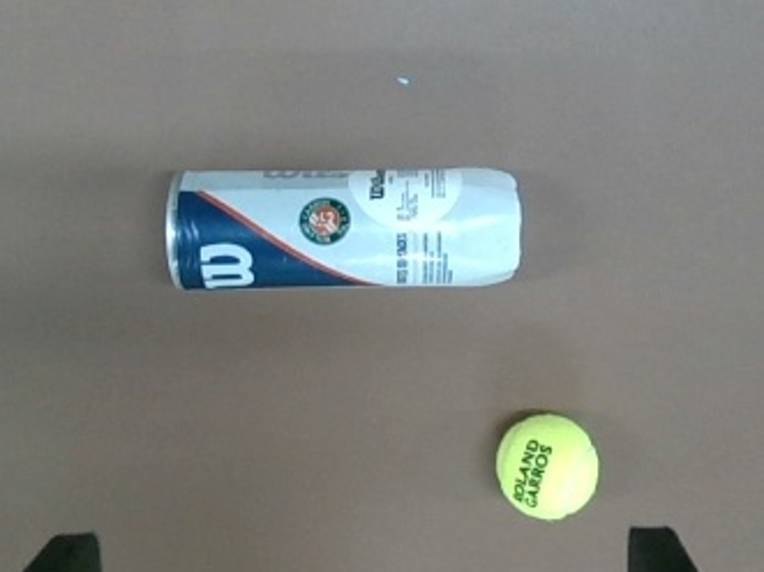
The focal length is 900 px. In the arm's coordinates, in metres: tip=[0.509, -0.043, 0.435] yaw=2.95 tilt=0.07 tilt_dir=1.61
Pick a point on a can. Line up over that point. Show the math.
Can: at (365, 227)
Going straight down, the gripper lands at: (391, 206)
Error right in the image ≈ -0.015 m
Error up in the image ≈ -0.012 m
Image right, in the arm's axes = (cos(yaw), sin(yaw)) = (cos(2.95), sin(2.95)) = (-0.982, 0.190)
Image up, in the arm's axes = (-sin(yaw), cos(yaw)) = (-0.190, -0.982)
Move = error right * image right + error up * image up = -0.015 * (-0.982, 0.190) + (-0.012) * (-0.190, -0.982) = (0.017, 0.009) m
Goal = tip + move = (0.509, -0.043) + (0.017, 0.009) = (0.526, -0.034) m
Distance to move = sqrt(0.017^2 + 0.009^2) = 0.019 m
Lined up before moving (within 0.02 m)? 0.019 < 0.02, so yes
